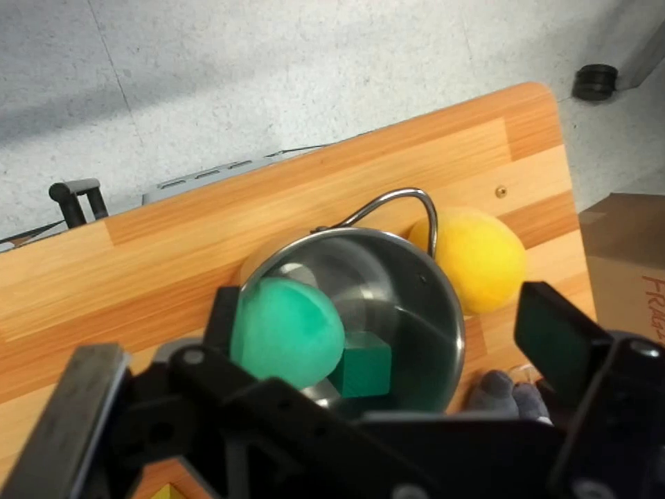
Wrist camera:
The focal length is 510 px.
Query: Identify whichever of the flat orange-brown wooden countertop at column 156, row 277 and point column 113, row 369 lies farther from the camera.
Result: I'd go with the flat orange-brown wooden countertop at column 156, row 277.
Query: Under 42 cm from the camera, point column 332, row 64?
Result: nope
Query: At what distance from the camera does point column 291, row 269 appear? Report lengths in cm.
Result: Somewhere near 27.2 cm.
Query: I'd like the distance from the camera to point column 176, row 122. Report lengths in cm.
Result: 79.2 cm, roughly.
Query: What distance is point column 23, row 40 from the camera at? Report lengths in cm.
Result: The camera is 71.0 cm from point column 23, row 40.
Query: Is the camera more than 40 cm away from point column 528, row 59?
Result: yep
